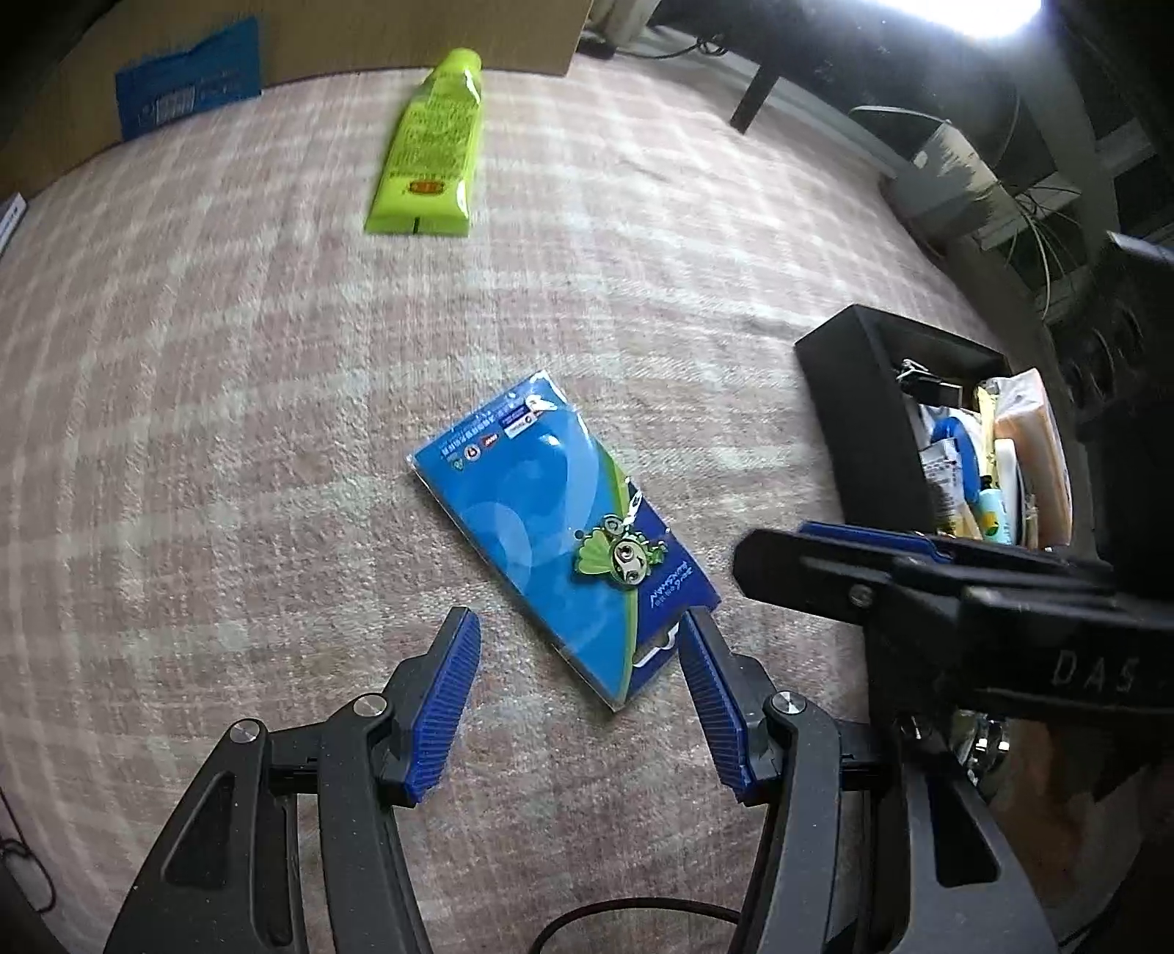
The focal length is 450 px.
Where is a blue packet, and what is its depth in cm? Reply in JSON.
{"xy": [523, 478], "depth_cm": 12.6}
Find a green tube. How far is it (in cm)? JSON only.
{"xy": [425, 180], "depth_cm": 12.9}
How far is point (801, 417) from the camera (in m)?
0.17
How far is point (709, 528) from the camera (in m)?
0.15
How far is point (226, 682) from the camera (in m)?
0.09
